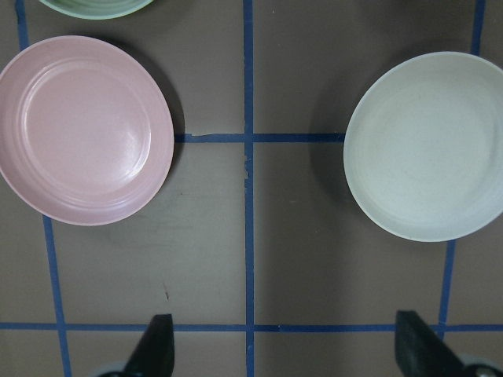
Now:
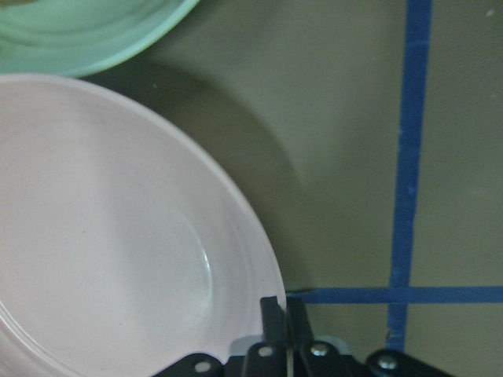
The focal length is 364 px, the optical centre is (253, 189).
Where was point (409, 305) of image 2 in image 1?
[252, 143]
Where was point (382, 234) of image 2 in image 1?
[239, 106]
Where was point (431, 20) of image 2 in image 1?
[255, 12]
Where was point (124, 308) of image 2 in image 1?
[114, 140]
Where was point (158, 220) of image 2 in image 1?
[136, 92]
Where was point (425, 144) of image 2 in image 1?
[255, 64]
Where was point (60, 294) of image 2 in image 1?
[81, 131]
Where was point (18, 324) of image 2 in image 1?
[55, 148]
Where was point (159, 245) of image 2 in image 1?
[135, 106]
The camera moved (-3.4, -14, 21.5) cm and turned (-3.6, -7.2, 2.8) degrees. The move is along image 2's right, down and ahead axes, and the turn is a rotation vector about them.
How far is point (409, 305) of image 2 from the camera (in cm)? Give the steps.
Same point in image 1: (252, 143)
Lens distortion: small
With the camera's turn undone = (252, 143) rotated by (3.6, 7.2, -2.8) degrees = (295, 118)
Shift in y = 118 - 305 = -187 px
Pixels from centre = 118 - 189 = -71 px
Depth = (focal length · move down - pixels from centre · move ahead) / shift = (364 · (-14) - (-71) · 21.5) / (-187) = (-5096 - (-1526.5)) / (-187) = -3569.5 / (-187) = 19.1 cm
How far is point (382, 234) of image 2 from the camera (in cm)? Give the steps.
Same point in image 1: (239, 106)
Lens distortion: small
With the camera's turn undone = (239, 106) rotated by (3.6, 7.2, -2.8) degrees = (280, 81)
Shift in y = 81 - 234 = -153 px
Pixels from centre = 81 - 189 = -108 px
Depth = (focal length · move down - pixels from centre · move ahead) / shift = (364 · (-14) - (-108) · 21.5) / (-153) = (-5096 - (-2322)) / (-153) = -2774 / (-153) = 18.1 cm
